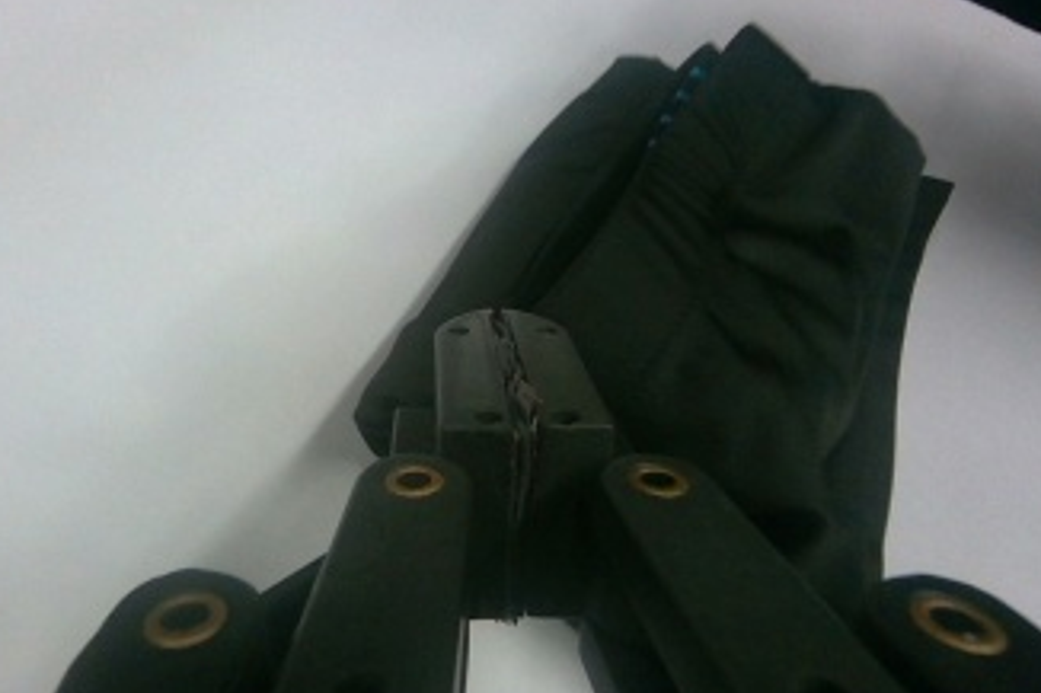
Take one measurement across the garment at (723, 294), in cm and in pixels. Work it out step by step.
True size ≈ 13.7 cm
Endpoints: (485, 212), (898, 355)
Size in pixels = sqrt((898 - 485)^2 + (355 - 212)^2) = 437 px
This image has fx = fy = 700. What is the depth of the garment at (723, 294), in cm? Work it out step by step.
Depth = focal length * true size / size in pixels = 700 * 13.7 / 437 = 21.9 cm
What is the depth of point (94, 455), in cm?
17.0
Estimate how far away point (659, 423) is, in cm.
17.0
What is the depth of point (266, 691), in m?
0.058
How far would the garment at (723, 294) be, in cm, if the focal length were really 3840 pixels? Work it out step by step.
Depth = focal length * true size / size in pixels = 3840 * 13.7 / 437 = 120.4 cm
